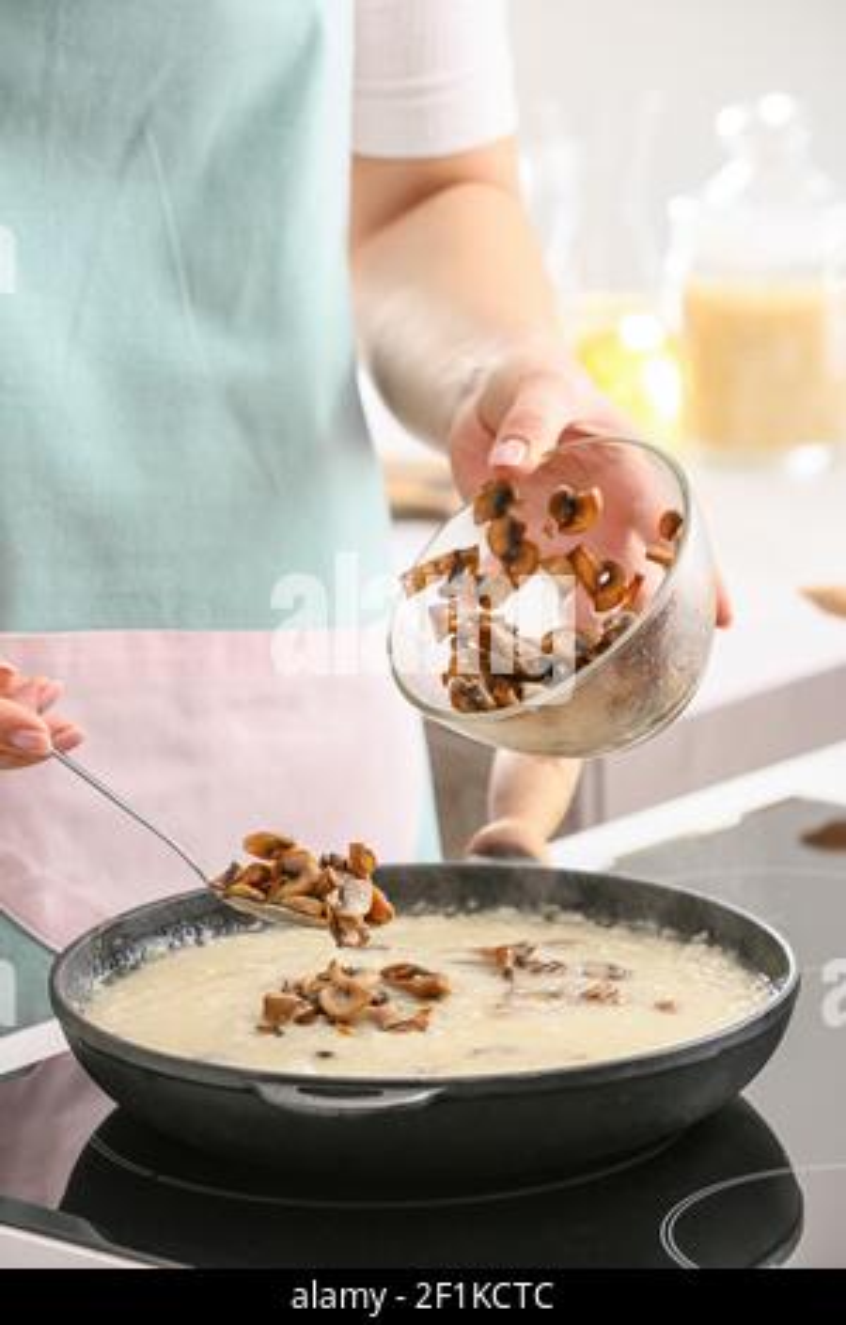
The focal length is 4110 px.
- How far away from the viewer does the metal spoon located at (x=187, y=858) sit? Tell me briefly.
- Around 5.6 feet.
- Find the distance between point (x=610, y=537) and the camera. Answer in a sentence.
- I'd say 5.8 feet.
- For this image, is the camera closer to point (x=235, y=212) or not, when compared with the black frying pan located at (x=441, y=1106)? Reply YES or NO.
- NO
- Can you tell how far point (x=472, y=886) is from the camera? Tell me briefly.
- Around 5.7 feet.
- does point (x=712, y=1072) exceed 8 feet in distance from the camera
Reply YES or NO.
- NO
